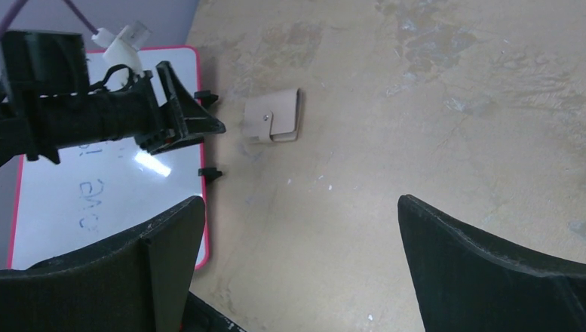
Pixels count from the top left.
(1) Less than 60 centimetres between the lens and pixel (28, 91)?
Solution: Yes
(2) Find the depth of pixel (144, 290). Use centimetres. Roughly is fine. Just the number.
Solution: 9
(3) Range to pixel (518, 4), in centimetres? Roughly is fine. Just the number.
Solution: 34
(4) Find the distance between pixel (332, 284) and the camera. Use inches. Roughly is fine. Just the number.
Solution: 16
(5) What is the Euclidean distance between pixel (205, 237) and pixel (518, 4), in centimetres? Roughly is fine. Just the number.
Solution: 52
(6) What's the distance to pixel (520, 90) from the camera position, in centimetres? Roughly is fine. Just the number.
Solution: 32
